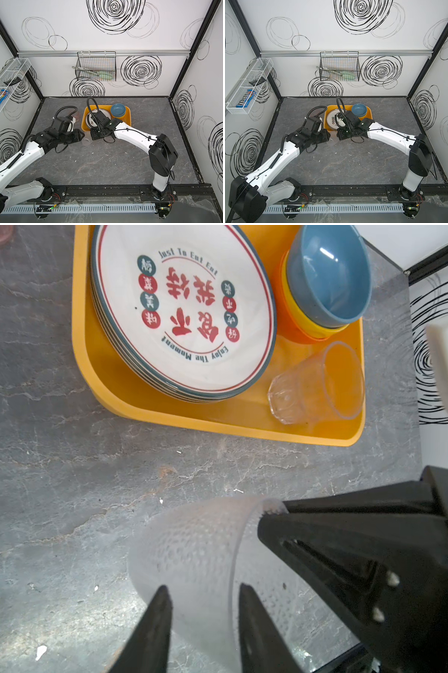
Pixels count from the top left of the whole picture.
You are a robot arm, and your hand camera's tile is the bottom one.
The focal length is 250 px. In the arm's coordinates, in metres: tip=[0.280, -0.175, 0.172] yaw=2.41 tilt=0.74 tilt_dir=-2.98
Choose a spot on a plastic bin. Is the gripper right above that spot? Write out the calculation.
Plastic bin: pixel (199, 423)
Spot straight below the gripper: (113, 524)
Gap right in the image ≈ 0.052 m
Gap up in the image ≈ 0.083 m
Image right, in the arm's axes = (cos(yaw), sin(yaw)) = (cos(2.41), sin(2.41)) = (-0.744, 0.668)
Image up, in the arm's axes = (-sin(yaw), cos(yaw)) = (-0.668, -0.744)
Move = gap right × image right + gap up × image up = 0.052 × (-0.744, 0.668) + 0.083 × (-0.668, -0.744) = (-0.094, -0.027) m
Target = tip + move = (0.280, -0.175) + (-0.094, -0.027) = (0.186, -0.202) m
Length of the move = √((-0.094)² + (-0.027)²) = 0.098 m
Lined up (within 0.02 m)? 0.098 ≥ 0.02, so no
